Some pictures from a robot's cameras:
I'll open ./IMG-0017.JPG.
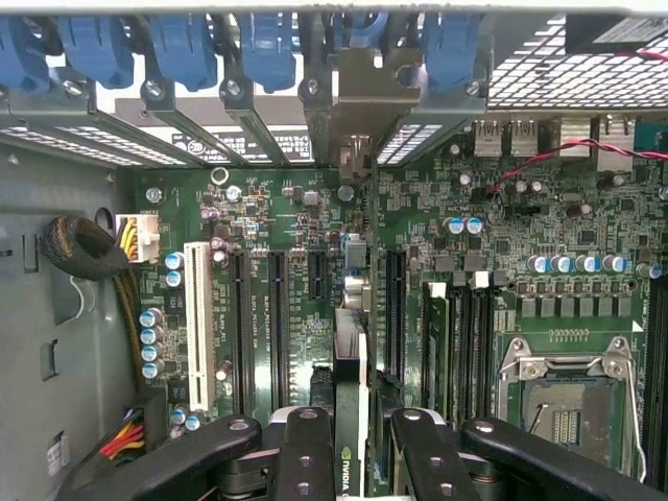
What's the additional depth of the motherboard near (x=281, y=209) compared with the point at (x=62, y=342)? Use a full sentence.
The depth offset of the motherboard near (x=281, y=209) relative to the point at (x=62, y=342) is 1.9 in.

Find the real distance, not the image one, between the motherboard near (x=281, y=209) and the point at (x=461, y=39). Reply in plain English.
Straight-line distance, the motherboard near (x=281, y=209) to the point at (x=461, y=39): 5.5 in.

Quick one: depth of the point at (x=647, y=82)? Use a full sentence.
The camera sees the point at (x=647, y=82) at a depth of 5.7 in.

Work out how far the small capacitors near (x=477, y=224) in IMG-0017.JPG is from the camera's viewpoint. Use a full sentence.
The camera's distance to the small capacitors near (x=477, y=224) in IMG-0017.JPG comes out to 8.3 in.

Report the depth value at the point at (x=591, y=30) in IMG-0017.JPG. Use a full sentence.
The camera depth at the point at (x=591, y=30) in IMG-0017.JPG is 3.1 in.

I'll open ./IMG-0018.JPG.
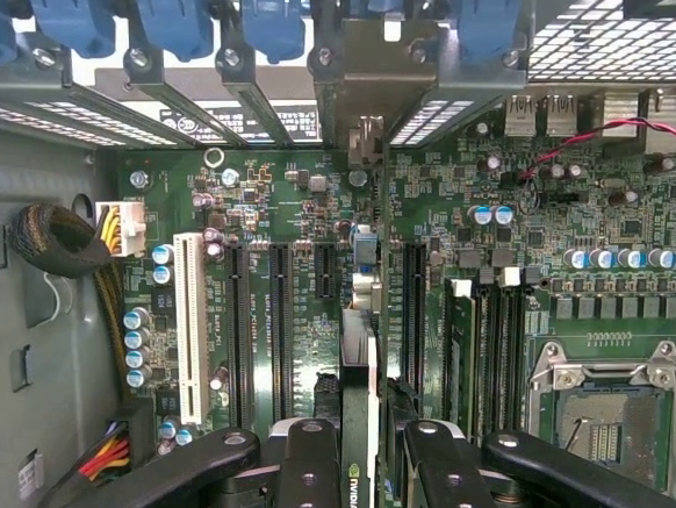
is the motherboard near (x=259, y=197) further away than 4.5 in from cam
yes

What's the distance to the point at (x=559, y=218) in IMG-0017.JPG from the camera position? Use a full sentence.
In camera coordinates, the point at (x=559, y=218) in IMG-0017.JPG has a depth of 8.5 in.

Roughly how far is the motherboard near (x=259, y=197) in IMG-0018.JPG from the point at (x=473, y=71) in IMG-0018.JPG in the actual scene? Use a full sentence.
The motherboard near (x=259, y=197) in IMG-0018.JPG and the point at (x=473, y=71) in IMG-0018.JPG are 5.1 in apart.

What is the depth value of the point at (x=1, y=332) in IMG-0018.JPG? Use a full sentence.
Measured from the camera, the point at (x=1, y=332) in IMG-0018.JPG is 5.8 in away.

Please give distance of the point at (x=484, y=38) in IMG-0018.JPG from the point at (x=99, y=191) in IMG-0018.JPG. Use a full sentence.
As the crow flies, the point at (x=484, y=38) in IMG-0018.JPG to the point at (x=99, y=191) in IMG-0018.JPG is 6.9 in.

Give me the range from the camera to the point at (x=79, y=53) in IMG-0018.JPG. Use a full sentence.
The distance from the camera to the point at (x=79, y=53) in IMG-0018.JPG is 3.6 in.

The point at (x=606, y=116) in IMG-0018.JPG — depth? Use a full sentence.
From where the picture was taken, the point at (x=606, y=116) in IMG-0018.JPG is about 7.1 in away.

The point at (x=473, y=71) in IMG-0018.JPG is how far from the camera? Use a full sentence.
The distance from the camera to the point at (x=473, y=71) in IMG-0018.JPG is 3.9 in.

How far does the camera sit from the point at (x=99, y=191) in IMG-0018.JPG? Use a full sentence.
The point at (x=99, y=191) in IMG-0018.JPG sits 7.9 in from the camera.

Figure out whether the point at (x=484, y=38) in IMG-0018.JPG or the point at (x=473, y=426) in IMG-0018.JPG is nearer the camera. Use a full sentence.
Looking at the point at (x=473, y=426) in IMG-0018.JPG and the point at (x=484, y=38) in IMG-0018.JPG, the camera sits closer to the point at (x=484, y=38) in IMG-0018.JPG.

